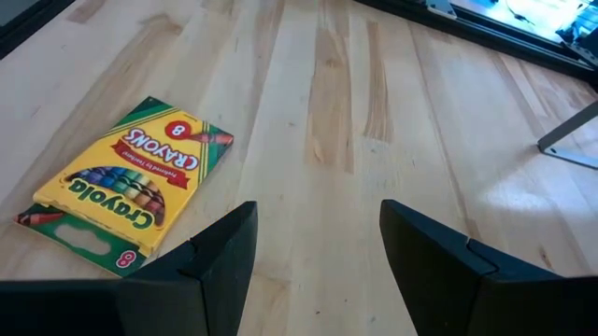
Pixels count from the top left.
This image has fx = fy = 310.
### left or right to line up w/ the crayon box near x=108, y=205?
Left.

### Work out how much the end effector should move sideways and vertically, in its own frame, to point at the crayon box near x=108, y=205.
11.6 centimeters left, 2.4 centimeters down.

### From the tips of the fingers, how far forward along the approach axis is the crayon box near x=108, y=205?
5.4 centimeters.

